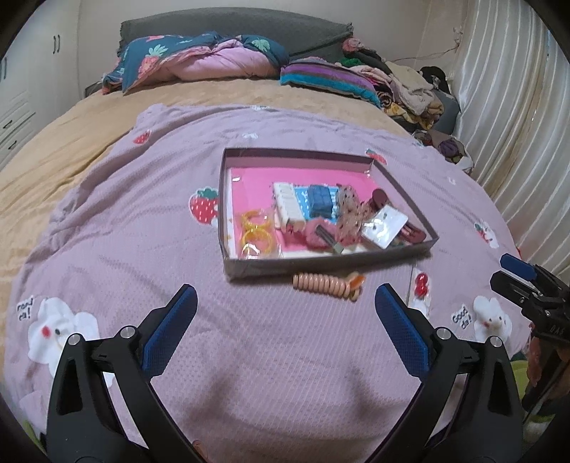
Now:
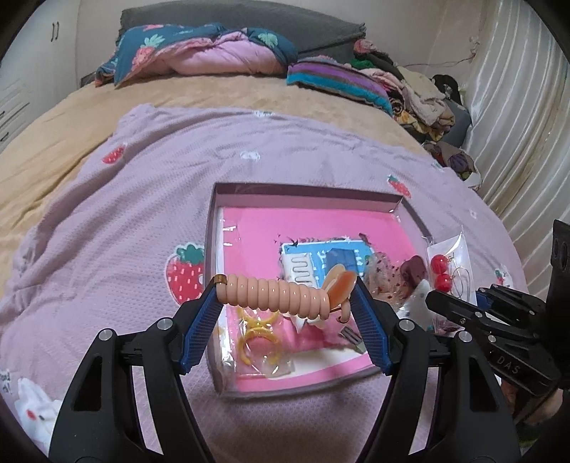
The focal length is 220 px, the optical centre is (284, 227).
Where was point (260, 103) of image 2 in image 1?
[257, 100]
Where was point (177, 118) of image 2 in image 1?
[189, 112]
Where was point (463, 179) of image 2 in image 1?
[454, 162]
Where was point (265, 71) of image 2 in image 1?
[260, 74]
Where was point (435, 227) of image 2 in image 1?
[409, 185]
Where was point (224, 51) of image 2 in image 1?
[222, 57]
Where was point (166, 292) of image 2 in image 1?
[190, 215]
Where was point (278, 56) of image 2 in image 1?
[271, 59]
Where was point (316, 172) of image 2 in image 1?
[302, 145]
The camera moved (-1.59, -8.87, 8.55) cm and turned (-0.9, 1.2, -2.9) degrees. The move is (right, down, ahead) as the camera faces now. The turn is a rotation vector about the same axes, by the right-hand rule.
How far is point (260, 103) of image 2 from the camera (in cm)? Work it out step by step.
Match in image 1: (257, 100)
Lens distortion: too large to triangulate
Estimated depth ≈ 61.0 cm
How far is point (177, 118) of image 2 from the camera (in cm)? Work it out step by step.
Match in image 1: (189, 112)
Lens distortion: too large to triangulate
Estimated depth ≈ 39.4 cm
